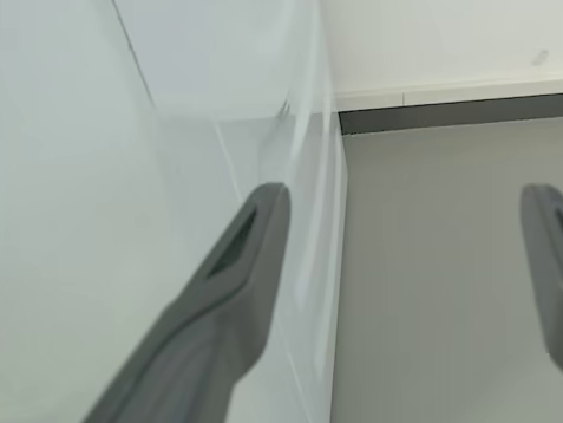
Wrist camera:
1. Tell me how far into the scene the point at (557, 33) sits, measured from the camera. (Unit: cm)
About 79.2 cm.
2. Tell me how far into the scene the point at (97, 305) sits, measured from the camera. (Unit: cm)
About 31.7 cm.
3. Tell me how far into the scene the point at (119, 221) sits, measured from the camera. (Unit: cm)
About 27.5 cm.
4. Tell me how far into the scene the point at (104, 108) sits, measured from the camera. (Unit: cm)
About 23.5 cm.
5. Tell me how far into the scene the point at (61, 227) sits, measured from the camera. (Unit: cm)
About 28.1 cm.
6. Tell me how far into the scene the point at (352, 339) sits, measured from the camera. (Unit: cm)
About 65.4 cm.
